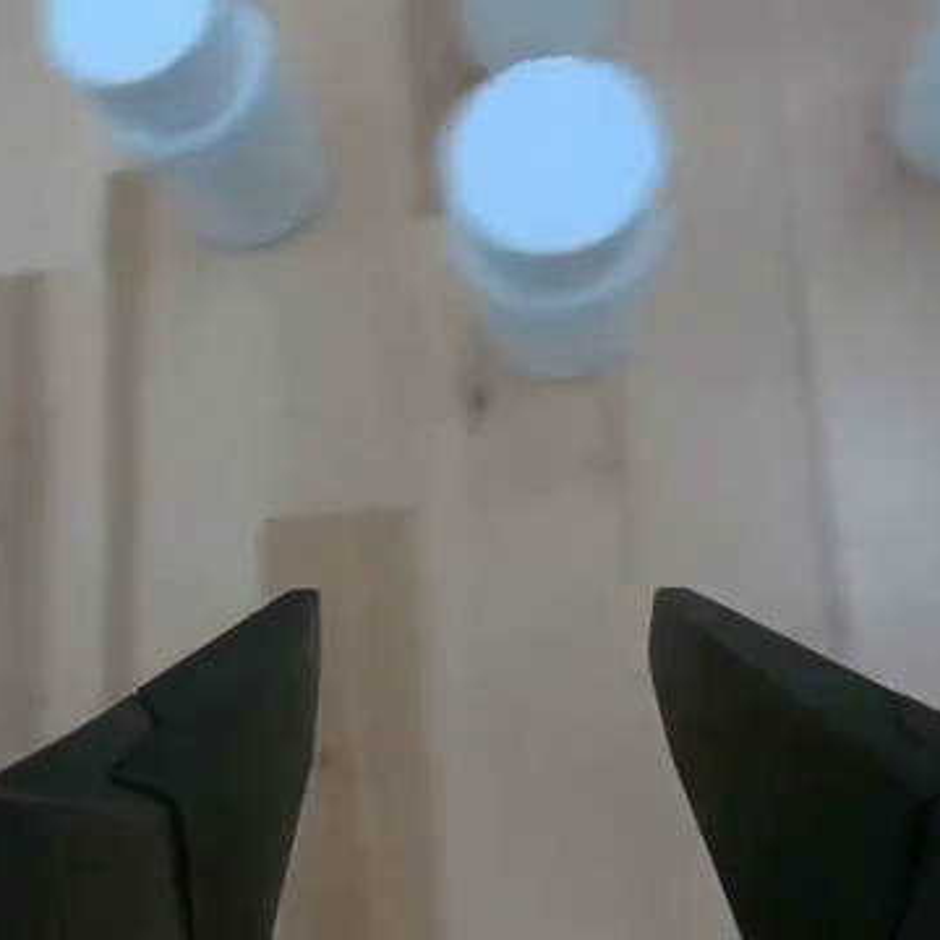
How far above or below the gripper's pointing line is the bottle near column 171, row 61 in the wrist camera image, in cm?
7.3 up

How far above or below the gripper's pointing line is the round cap near column 552, row 147 in the wrist camera image, in cm?
5.7 up

Give the lateral move that would center the gripper on the bottle near column 171, row 61. Measure in cm.
5.4 left

